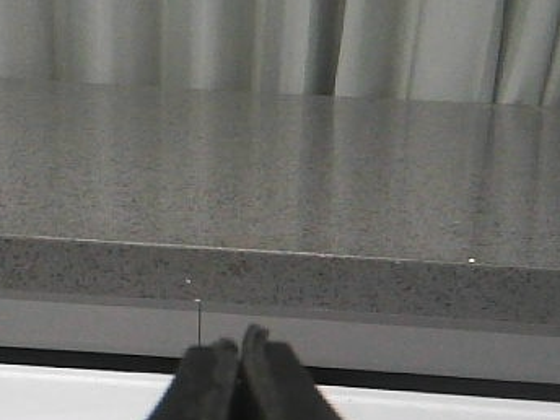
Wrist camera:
Estimate the distance between the camera and the surface at column 189, row 290. [m] A rough figure will do.
Answer:
The surface at column 189, row 290 lies at roughly 0.53 metres from the camera.
Give me the range from the camera to the surface at column 100, row 31. [m] A rough figure will do.
Answer:
The surface at column 100, row 31 lies at roughly 1.08 metres from the camera.
Which one is closer up, the surface at column 306, row 385 or the surface at column 531, row 375?
Answer:
For the surface at column 306, row 385 versus the surface at column 531, row 375, closer to the camera is the surface at column 306, row 385.
